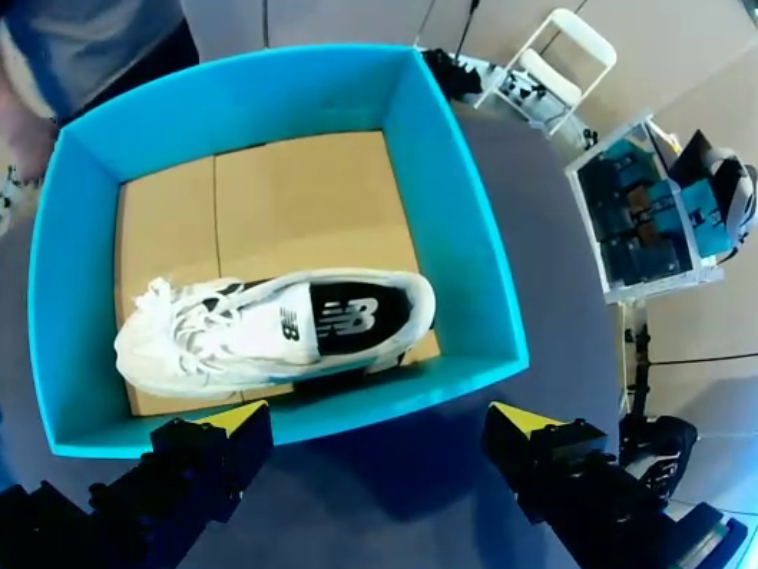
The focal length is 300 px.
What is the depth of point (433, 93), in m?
0.211
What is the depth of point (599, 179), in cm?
118.4
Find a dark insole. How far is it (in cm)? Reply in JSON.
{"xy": [357, 314], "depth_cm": 23.8}
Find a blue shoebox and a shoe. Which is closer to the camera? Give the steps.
Blue shoebox: at (252, 99), depth ~ 23.3 cm
Shoe: at (221, 338), depth ~ 19.0 cm
Depths: 19.0 < 23.3
Closer: shoe
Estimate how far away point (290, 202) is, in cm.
30.6
